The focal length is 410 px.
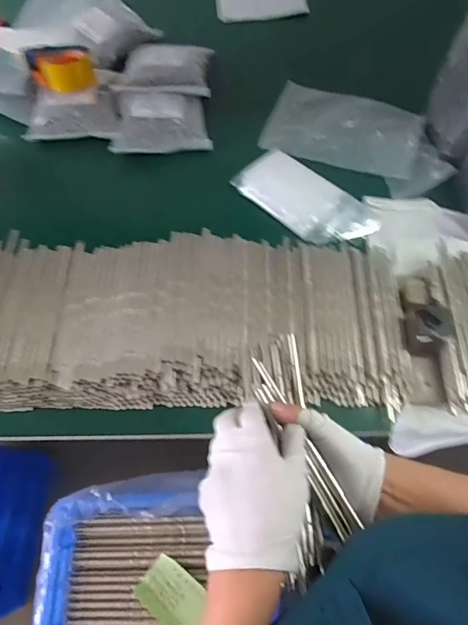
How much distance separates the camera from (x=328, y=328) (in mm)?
613

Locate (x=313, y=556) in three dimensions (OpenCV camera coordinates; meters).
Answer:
(0.067, 0.207, 0.351)

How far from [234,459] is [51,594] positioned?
41.8 centimetres

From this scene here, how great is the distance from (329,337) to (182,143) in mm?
472

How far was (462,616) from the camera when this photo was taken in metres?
0.200

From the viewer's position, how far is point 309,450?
38.0cm

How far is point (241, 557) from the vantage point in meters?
0.293

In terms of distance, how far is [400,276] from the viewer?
2.202 ft

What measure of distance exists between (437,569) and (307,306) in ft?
1.379

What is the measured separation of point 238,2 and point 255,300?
2.499 ft

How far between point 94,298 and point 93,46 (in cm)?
61.8

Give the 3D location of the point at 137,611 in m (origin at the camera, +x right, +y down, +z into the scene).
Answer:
(-0.130, 0.403, 0.557)

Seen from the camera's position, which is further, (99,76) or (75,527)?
(99,76)

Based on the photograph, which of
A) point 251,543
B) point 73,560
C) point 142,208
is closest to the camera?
point 251,543

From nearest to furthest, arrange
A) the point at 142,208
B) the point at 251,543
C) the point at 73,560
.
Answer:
1. the point at 251,543
2. the point at 73,560
3. the point at 142,208

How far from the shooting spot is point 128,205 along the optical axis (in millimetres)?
717

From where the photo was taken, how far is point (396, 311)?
0.627m

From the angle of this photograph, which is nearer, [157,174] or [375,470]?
[375,470]

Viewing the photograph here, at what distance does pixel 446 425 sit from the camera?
1.958 ft

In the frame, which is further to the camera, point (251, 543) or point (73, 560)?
point (73, 560)

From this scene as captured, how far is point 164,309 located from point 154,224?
16.1 centimetres

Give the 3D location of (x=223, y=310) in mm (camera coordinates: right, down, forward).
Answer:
(-15, -3, 601)

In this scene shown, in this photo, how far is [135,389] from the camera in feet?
1.931
